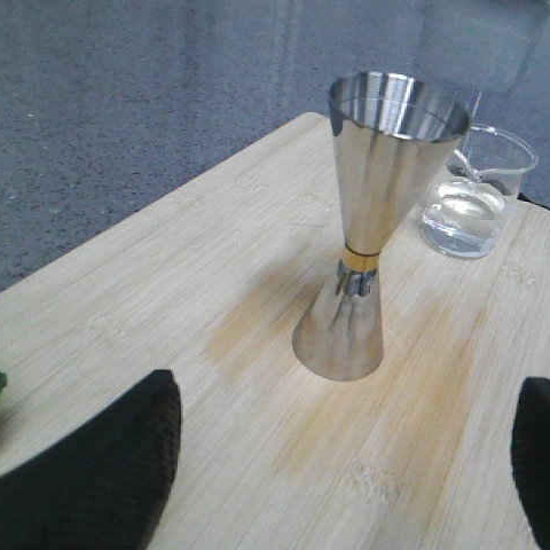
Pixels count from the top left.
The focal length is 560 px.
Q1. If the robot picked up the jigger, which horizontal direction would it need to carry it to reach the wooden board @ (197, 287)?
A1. Left

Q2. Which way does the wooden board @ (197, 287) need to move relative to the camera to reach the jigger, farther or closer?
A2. Closer

